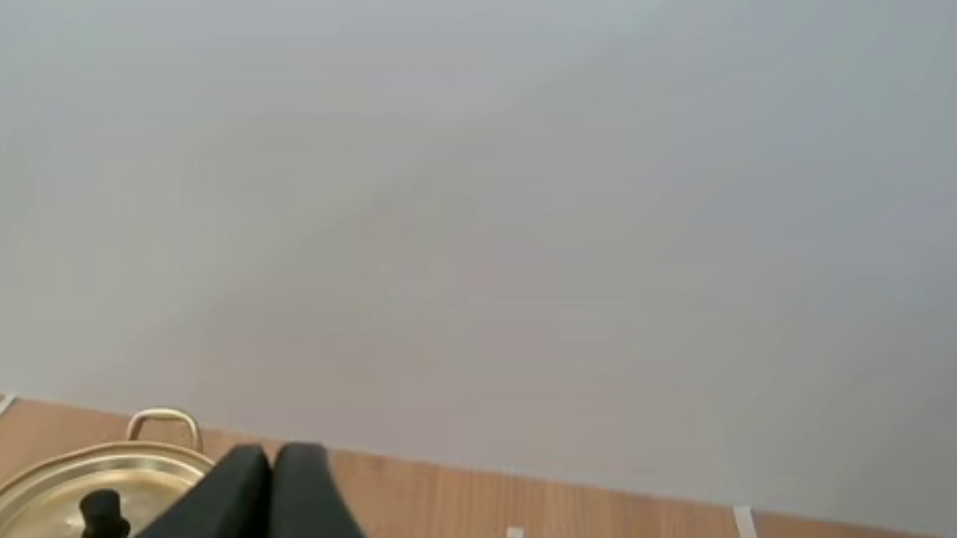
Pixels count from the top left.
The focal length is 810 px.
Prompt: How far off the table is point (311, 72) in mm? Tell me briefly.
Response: Its height is 303mm.

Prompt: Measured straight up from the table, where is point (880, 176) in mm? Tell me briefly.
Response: It's 261mm up.

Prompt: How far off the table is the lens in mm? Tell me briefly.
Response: The camera is at 417mm.

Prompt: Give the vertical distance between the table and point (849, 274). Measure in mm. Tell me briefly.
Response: It's 195mm up.

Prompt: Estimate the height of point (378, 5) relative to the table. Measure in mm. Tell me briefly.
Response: Its height is 346mm.

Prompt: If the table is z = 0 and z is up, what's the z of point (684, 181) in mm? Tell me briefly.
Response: Its height is 248mm.

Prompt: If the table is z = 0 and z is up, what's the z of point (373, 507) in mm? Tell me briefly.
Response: Its height is 0mm.

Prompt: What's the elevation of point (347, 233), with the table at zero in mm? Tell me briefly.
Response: It's 191mm up.

